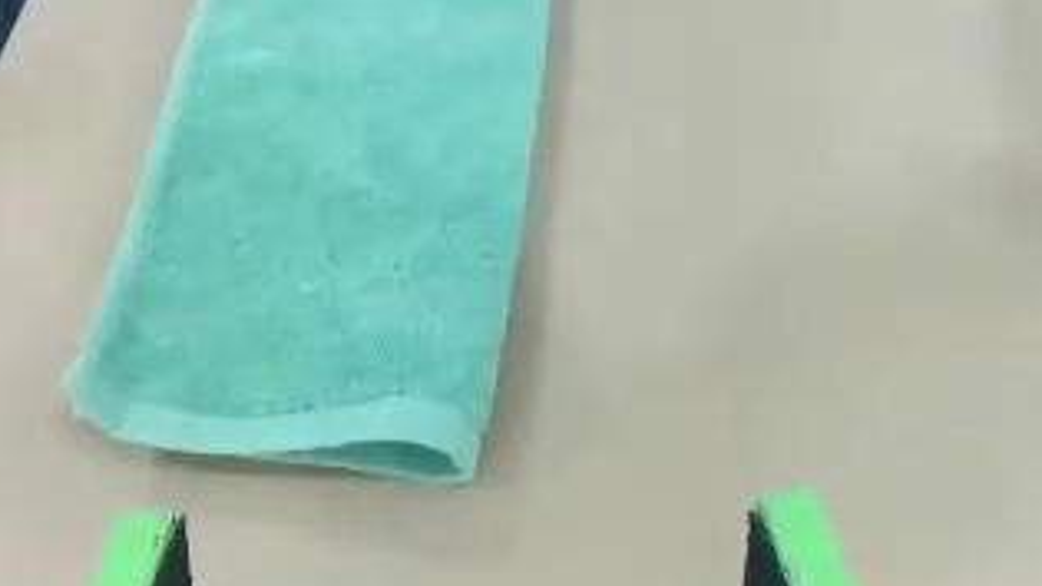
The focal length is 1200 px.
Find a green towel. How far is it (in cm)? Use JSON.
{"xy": [309, 286], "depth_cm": 48.4}
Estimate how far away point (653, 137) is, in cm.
52.1
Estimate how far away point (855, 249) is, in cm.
47.5
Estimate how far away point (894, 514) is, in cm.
40.5
